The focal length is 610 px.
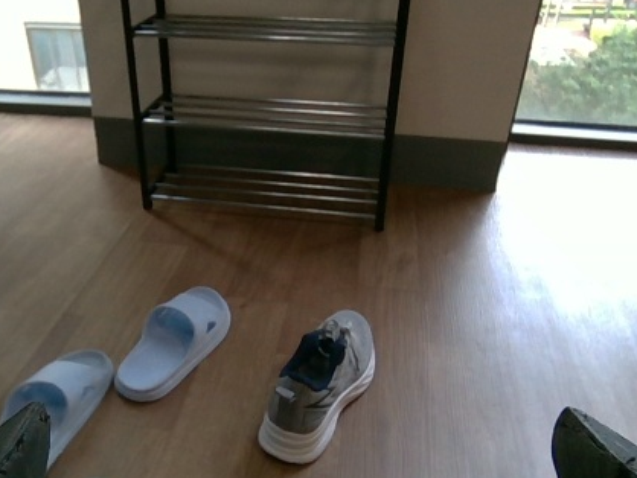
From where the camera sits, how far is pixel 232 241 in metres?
1.18

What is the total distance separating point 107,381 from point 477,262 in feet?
2.29

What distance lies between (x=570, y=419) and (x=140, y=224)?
3.931 feet

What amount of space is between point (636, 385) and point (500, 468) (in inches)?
10.61

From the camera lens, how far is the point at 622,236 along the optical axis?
4.176ft

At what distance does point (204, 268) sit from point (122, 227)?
0.810 feet

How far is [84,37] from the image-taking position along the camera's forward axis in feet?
4.65

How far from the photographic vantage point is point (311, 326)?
94.5 cm

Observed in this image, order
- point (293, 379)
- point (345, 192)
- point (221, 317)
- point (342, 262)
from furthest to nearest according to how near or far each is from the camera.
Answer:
point (345, 192)
point (342, 262)
point (221, 317)
point (293, 379)

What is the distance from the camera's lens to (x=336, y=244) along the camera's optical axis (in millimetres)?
1188

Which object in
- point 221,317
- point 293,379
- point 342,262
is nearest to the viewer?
point 293,379

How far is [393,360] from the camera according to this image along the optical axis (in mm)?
886

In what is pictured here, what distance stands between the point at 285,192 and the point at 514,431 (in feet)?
2.57

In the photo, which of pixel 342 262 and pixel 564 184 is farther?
pixel 564 184

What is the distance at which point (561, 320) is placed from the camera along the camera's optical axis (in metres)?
1.00

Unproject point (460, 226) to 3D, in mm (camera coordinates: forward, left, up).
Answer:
(1285, -288, 24)

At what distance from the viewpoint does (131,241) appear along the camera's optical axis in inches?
45.87

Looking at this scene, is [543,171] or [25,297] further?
[543,171]

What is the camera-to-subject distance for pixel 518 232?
1268 millimetres

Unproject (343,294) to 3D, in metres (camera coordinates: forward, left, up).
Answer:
(1.029, -0.041, -0.094)

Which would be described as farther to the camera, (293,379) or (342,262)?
(342,262)

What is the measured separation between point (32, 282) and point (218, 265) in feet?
1.08

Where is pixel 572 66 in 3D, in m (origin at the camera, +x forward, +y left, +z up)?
(1.851, -0.716, 0.489)
